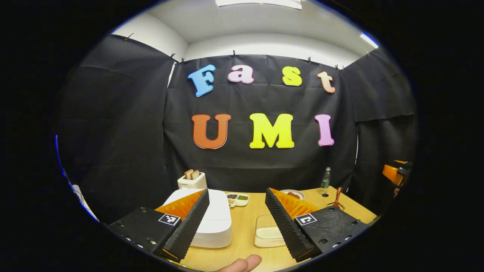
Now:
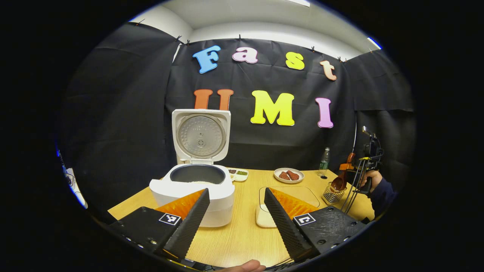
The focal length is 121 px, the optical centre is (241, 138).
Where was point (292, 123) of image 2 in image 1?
[291, 145]
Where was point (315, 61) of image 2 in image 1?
[312, 74]
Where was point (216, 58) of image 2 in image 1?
[211, 79]
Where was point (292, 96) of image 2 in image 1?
[290, 117]
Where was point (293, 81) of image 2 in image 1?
[291, 99]
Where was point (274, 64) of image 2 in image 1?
[270, 82]
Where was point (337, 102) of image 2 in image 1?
[337, 116]
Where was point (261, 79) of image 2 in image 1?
[258, 100]
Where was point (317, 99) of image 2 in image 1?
[316, 117]
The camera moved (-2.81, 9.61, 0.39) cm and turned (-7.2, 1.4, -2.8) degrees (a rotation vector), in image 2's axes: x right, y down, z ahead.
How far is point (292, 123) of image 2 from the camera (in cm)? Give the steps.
In image 1: (291, 145)
Lens distortion: small
Corrected for the turn = (291, 145) rotated by (7.2, -1.4, 2.8) degrees = (288, 132)
Parallax in y = 132 - 123 = 9 px, too small to triangulate
Depth by eye ≈ 86.3 cm
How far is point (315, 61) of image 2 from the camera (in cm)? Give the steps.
In image 1: (312, 74)
Lens distortion: too large to triangulate
Depth by eye ≈ 73.7 cm
